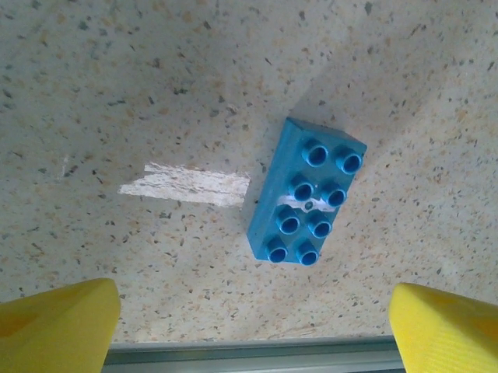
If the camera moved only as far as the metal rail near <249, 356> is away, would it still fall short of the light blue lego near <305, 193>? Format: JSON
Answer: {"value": "no"}
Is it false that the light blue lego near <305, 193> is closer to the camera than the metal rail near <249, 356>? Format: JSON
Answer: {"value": "no"}
